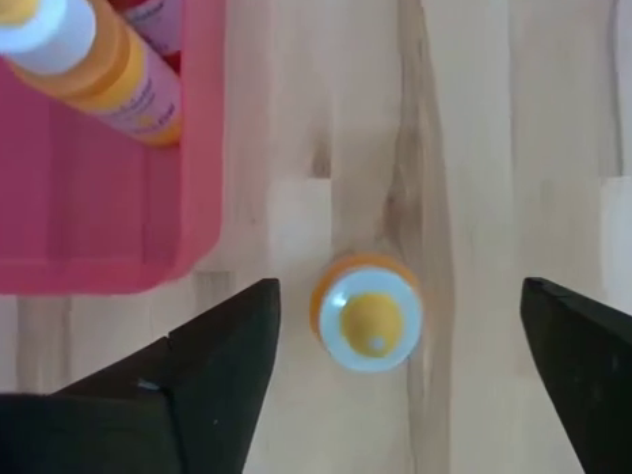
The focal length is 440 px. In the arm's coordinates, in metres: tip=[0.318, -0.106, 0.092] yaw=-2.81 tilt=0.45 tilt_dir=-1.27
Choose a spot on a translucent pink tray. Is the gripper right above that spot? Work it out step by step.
Translucent pink tray: at (60, 189)
Spot straight below the gripper: (411, 304)
Offset right in the image ≈ -0.153 m
Offset up in the image ≈ 0.045 m
Image right, in the arm's axes = (cos(yaw), sin(yaw)) = (cos(-2.81), sin(-2.81)) = (-0.946, -0.326)
Image up, in the arm's axes = (-sin(yaw), cos(yaw)) = (0.326, -0.946)
Move = offset right · image right + offset up · image up = -0.153 · (-0.946, -0.326) + 0.045 · (0.326, -0.946) = (0.159, 0.007) m
New position = tip + move = (0.318, -0.106) + (0.159, 0.007) = (0.477, -0.099) m
Distance to move = √(0.159² + 0.007²) = 0.159 m
Lined up (within 0.02 m)? 0.159 ≥ 0.02, so no
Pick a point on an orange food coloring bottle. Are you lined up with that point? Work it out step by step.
Orange food coloring bottle: at (365, 311)
Spot straight below the gripper: (411, 304)
Offset right in the image ≈ -0.011 m
Offset up in the image ≈ -0.001 m
Image right, in the arm's axes = (cos(yaw), sin(yaw)) = (cos(-2.81), sin(-2.81)) = (-0.946, -0.326)
Image up, in the arm's axes = (-sin(yaw), cos(yaw)) = (0.326, -0.946)
Move = offset right · image right + offset up · image up = -0.011 · (-0.946, -0.326) + (-0.001) · (0.326, -0.946) = (0.010, 0.005) m
New position = tip + move = (0.318, -0.106) + (0.010, 0.005) = (0.328, -0.101) m
Distance to move = √(0.010² + 0.005²) = 0.011 m
Lined up (within 0.02 m)? 0.011 < 0.02, so yes
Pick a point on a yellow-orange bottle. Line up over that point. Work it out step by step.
Yellow-orange bottle: at (80, 53)
Spot straight below the gripper: (411, 304)
Offset right in the image ≈ -0.091 m
Offset up in the image ≈ 0.070 m
Image right, in the arm's axes = (cos(yaw), sin(yaw)) = (cos(-2.81), sin(-2.81)) = (-0.946, -0.326)
Image up, in the arm's axes = (-sin(yaw), cos(yaw)) = (0.326, -0.946)
Move = offset right · image right + offset up · image up = -0.091 · (-0.946, -0.326) + 0.070 · (0.326, -0.946) = (0.109, -0.037) m
New position = tip + move = (0.318, -0.106) + (0.109, -0.037) = (0.427, -0.143) m
Distance to move = √(0.109² + (-0.037)²) = 0.115 m
Already lined up (within 0.02 m)? 0.115 ≥ 0.02, so no
